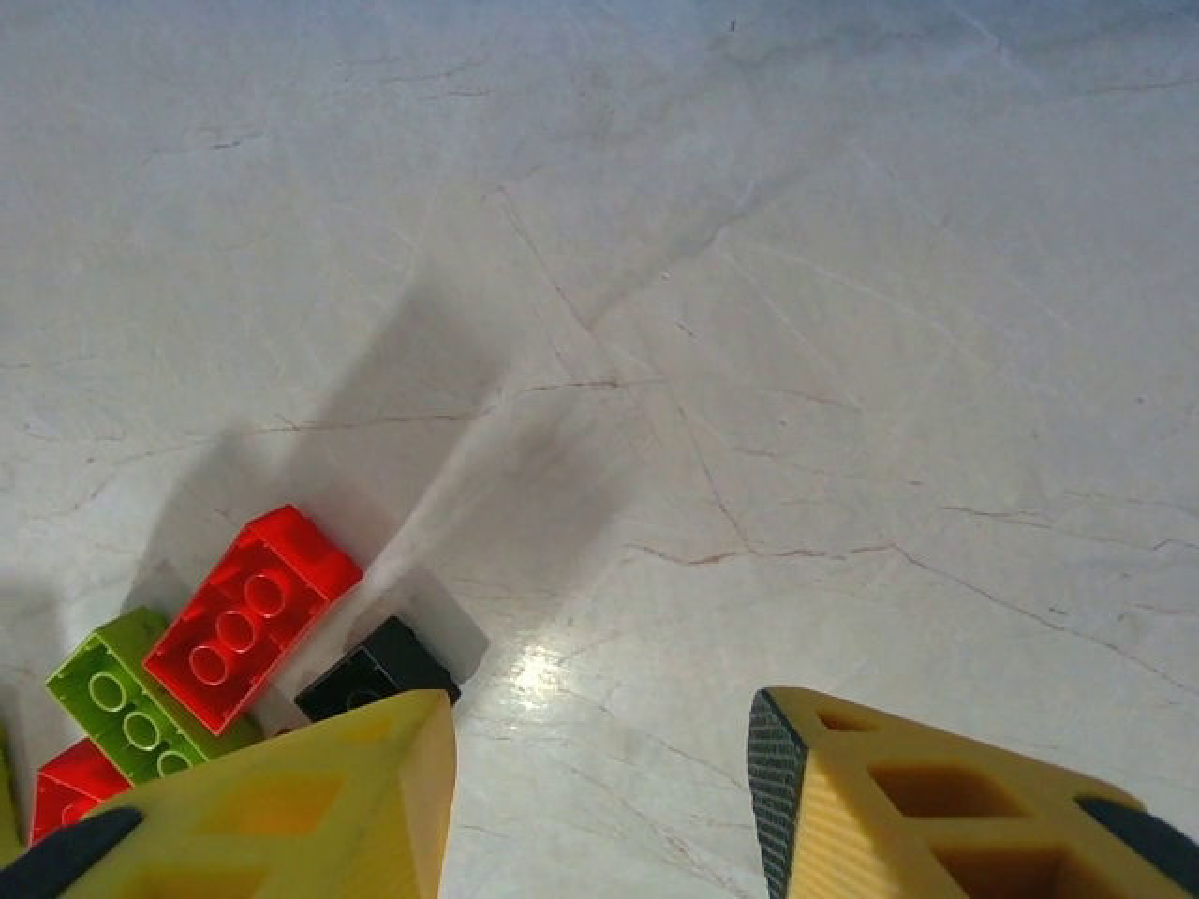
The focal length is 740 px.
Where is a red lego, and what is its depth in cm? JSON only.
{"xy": [281, 575], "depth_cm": 20.4}
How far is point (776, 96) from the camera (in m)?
0.171
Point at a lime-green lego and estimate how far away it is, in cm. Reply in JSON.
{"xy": [139, 725], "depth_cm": 22.9}
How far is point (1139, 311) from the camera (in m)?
0.165
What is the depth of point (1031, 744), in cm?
19.1
